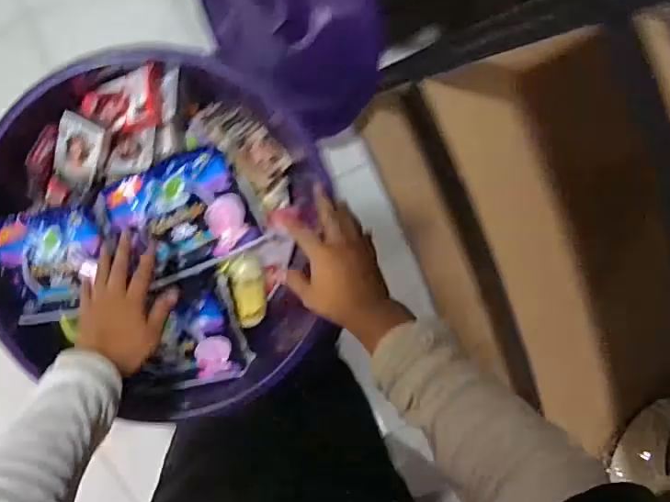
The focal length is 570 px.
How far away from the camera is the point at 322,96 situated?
0.86m

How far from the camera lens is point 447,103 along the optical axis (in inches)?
28.31

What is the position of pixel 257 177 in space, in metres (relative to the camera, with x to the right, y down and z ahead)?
(-0.104, -0.099, 0.754)

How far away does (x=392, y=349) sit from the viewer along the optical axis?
46.6cm

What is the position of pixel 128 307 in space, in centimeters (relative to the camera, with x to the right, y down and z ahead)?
(-20.3, 5.9, 53.5)

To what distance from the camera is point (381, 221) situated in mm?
1168

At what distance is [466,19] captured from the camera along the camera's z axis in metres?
1.19

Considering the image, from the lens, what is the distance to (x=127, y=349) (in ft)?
1.66

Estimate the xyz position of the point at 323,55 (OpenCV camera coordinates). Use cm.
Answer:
(-1.2, -30.3, 84.6)

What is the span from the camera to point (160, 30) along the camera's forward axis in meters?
1.06

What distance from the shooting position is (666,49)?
1.061 feet

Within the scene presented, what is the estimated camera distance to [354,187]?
1158 millimetres
